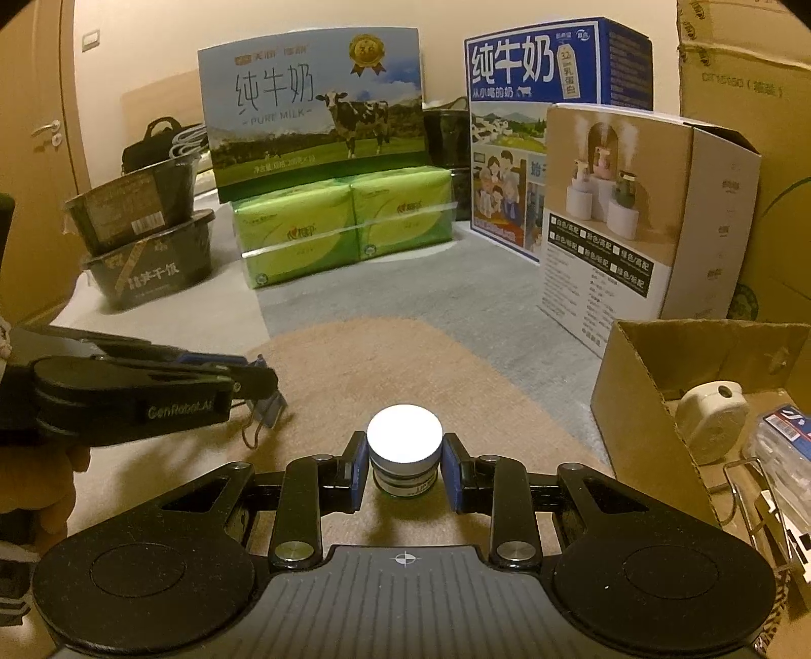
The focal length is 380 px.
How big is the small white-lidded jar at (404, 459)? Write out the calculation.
Real size ≈ 3.5 cm
Opposite edges: (404, 404), (404, 497)
Size in pixels = 497 - 404 = 93 px
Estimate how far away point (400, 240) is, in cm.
44.0
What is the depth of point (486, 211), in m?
0.469
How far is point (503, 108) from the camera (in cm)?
36.1
